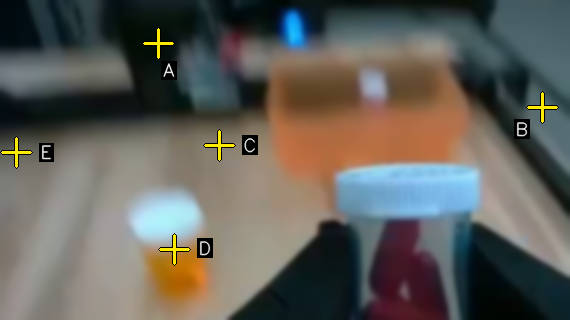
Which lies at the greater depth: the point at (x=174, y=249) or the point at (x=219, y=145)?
The point at (x=219, y=145).
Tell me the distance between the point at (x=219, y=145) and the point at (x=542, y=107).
203.9 centimeters.
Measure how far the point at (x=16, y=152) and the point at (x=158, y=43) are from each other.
18.0 centimeters.
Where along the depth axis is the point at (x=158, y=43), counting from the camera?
54.3 centimeters.
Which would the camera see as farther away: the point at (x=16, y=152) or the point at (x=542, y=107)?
The point at (x=542, y=107).
